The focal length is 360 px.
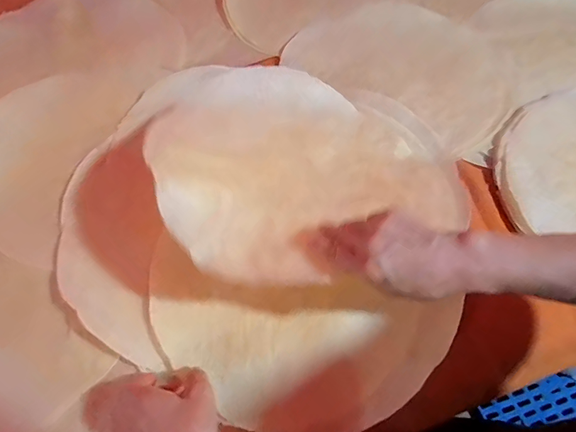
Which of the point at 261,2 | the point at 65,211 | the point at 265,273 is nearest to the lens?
the point at 265,273

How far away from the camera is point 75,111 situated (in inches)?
22.07

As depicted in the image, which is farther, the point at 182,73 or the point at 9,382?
the point at 182,73

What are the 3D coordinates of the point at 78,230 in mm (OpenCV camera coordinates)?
(-274, 19, 469)

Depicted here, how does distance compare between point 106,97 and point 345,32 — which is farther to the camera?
point 345,32

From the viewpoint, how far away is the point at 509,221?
0.483 metres

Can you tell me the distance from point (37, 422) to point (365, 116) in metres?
0.570

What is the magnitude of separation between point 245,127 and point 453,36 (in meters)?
0.461

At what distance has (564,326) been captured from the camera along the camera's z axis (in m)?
0.420

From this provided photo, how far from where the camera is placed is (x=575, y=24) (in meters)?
0.692

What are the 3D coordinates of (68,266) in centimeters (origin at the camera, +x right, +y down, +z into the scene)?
(-26.6, 6.1, 43.4)

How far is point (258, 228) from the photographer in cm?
38.3

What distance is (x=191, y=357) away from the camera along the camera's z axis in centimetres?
39.4

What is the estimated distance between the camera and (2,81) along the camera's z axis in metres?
0.567

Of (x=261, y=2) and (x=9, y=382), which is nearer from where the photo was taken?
(x=9, y=382)

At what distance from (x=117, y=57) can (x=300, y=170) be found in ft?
1.368

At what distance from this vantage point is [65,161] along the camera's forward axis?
0.534 m

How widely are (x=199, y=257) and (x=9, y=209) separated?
0.331m

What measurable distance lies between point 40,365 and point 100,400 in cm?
8.1

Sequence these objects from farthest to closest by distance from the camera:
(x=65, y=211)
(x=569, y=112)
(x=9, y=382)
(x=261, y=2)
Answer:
(x=261, y=2)
(x=569, y=112)
(x=65, y=211)
(x=9, y=382)

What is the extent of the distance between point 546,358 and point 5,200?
72.3 cm

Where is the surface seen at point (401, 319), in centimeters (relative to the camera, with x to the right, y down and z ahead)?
(12.9, 11.7, 40.6)

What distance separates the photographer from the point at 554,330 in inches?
16.74
